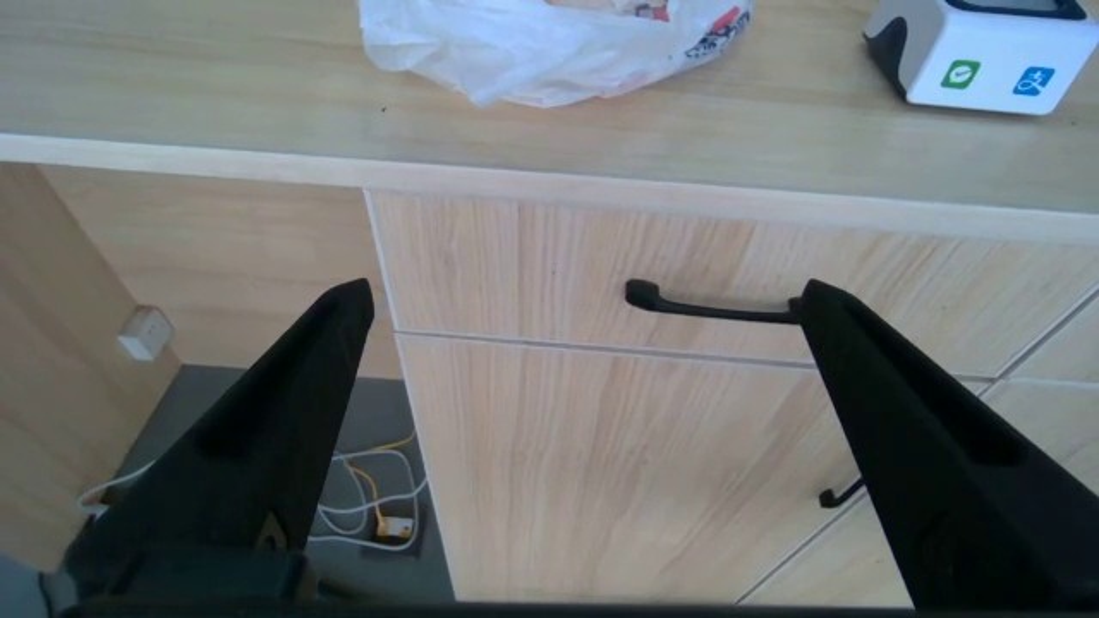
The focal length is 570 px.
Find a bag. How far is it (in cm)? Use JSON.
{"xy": [533, 52], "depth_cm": 27.8}
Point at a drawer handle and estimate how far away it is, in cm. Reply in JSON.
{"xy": [643, 290], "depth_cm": 34.9}
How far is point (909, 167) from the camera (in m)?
0.299
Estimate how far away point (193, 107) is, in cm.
31.0
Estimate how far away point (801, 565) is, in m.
0.685
